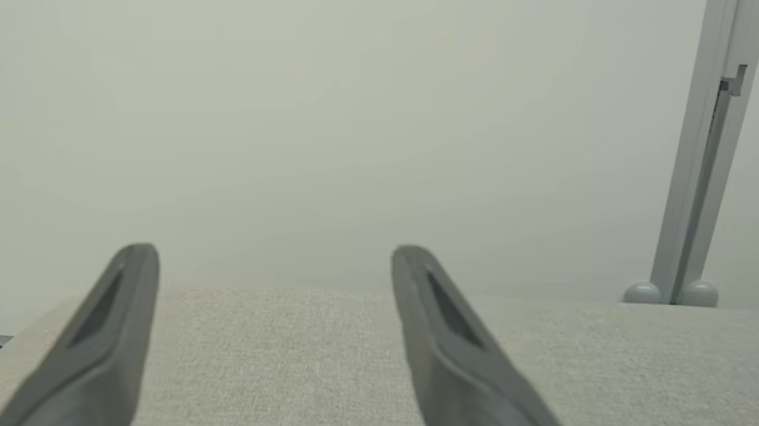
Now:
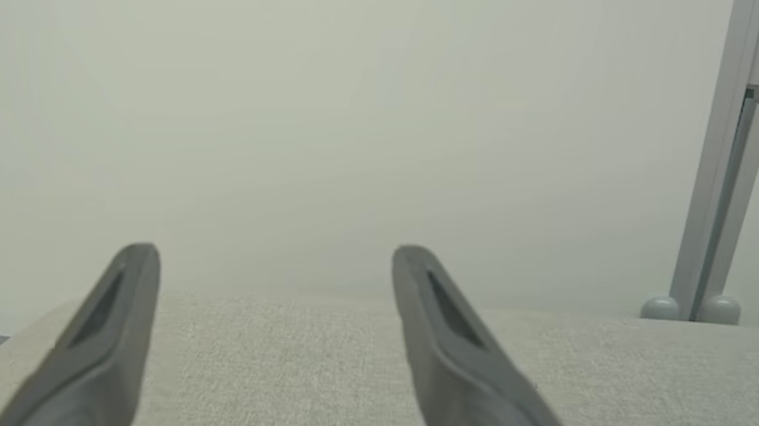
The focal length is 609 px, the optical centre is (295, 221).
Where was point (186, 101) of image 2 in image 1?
[181, 101]
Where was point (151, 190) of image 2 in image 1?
[147, 188]
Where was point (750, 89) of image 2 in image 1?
[724, 82]
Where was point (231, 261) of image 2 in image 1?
[227, 257]
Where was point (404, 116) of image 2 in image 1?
[394, 113]
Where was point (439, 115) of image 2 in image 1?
[427, 111]
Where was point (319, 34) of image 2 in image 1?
[310, 34]
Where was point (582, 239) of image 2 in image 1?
[566, 229]
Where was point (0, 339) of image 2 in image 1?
out of view
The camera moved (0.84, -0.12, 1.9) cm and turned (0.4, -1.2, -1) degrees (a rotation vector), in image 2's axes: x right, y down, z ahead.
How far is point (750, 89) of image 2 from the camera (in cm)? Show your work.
Same point in image 1: (724, 82)
Lens distortion: too large to triangulate
Estimated depth ≈ 61.3 cm
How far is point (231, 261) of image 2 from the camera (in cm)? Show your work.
Same point in image 1: (227, 257)
Lens distortion: small
Without the rotation = (227, 257) rotated by (-0.4, 1.2, 1) degrees = (239, 260)
Parallax in x = 239 − 231 = 8 px, too small to triangulate
Estimated depth ≈ 80.2 cm
